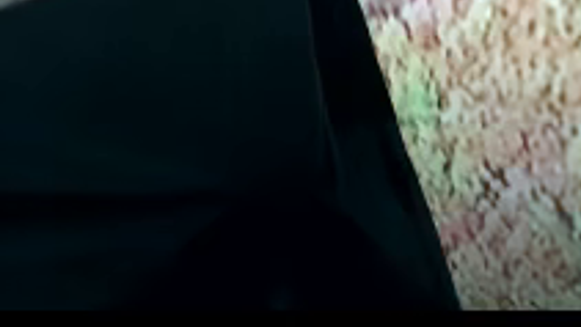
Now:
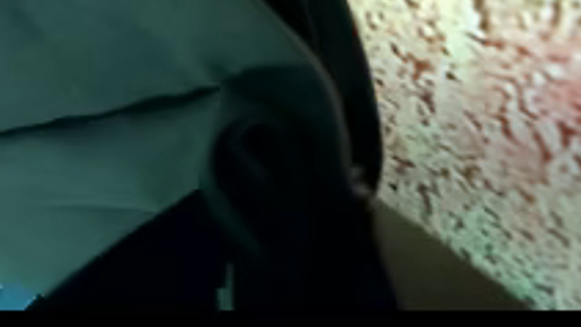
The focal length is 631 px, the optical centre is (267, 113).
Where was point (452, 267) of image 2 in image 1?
on the gripper
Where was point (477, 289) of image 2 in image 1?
on the gripper
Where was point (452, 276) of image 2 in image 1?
on the gripper
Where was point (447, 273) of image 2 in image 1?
on the gripper
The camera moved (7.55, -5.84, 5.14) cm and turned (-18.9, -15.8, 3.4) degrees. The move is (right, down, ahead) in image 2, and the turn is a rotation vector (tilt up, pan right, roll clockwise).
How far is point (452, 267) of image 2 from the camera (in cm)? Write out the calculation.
Same point in image 1: it moves with the camera, so can't triangulate
Depth ~ 11.2 cm
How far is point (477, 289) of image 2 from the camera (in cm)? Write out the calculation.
Same point in image 1: it moves with the camera, so can't triangulate
Depth ~ 10.4 cm
